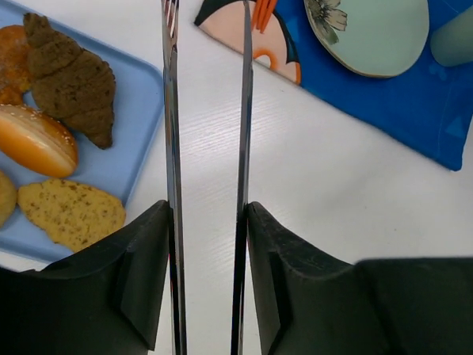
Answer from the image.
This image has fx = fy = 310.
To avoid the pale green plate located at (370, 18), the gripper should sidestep left.
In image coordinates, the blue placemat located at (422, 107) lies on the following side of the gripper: right.
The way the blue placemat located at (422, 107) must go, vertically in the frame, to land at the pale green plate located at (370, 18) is up.
